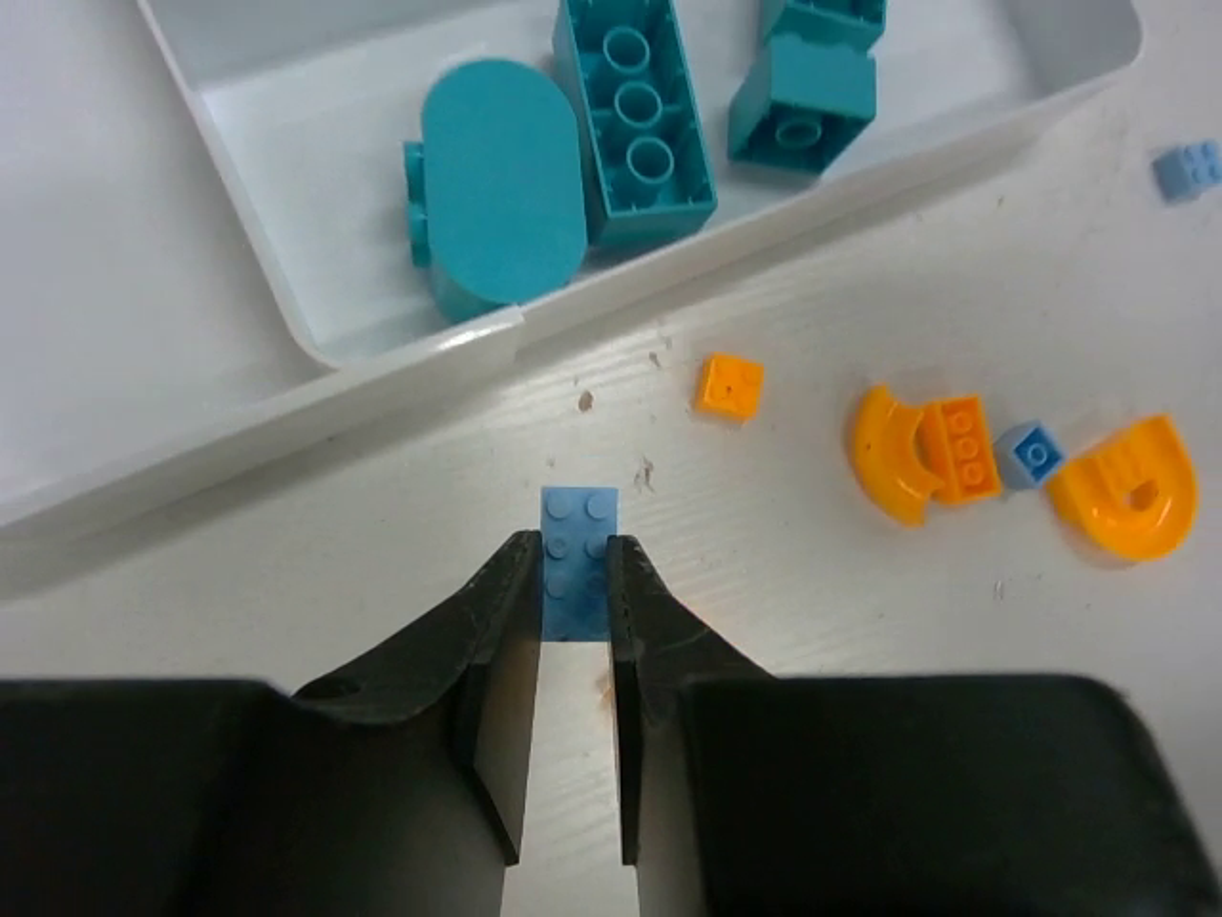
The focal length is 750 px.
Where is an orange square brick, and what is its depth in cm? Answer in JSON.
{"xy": [732, 381], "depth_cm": 21.5}
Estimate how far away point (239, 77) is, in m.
0.200
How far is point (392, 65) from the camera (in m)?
0.210
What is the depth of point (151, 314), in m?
0.192
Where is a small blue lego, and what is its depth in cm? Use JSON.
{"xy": [579, 514], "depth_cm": 15.6}
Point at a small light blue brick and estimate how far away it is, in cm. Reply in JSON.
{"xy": [1186, 170], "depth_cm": 25.8}
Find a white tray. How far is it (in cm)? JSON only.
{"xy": [302, 90], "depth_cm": 20.4}
